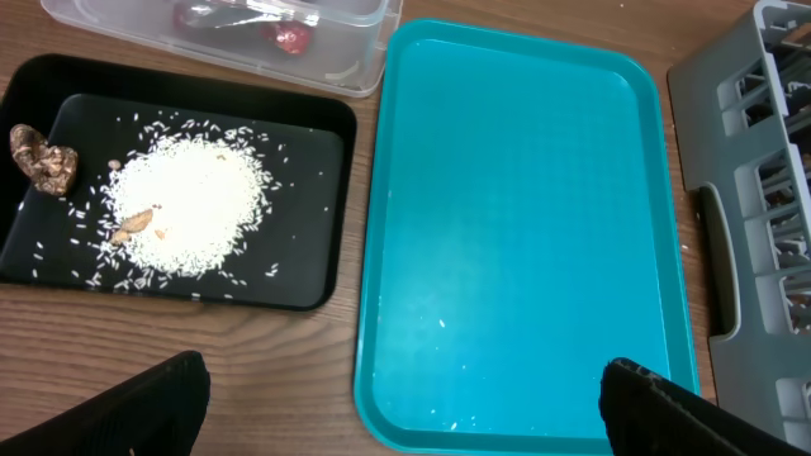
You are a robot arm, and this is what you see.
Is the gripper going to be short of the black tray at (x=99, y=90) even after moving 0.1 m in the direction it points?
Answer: yes
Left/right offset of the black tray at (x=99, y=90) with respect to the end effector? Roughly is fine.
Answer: Best guess: 27 cm left.
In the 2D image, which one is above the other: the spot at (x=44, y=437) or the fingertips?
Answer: The fingertips appear above the spot at (x=44, y=437) in the 2D image.
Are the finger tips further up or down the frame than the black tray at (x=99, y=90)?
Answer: In the frame, the finger tips appear further down.
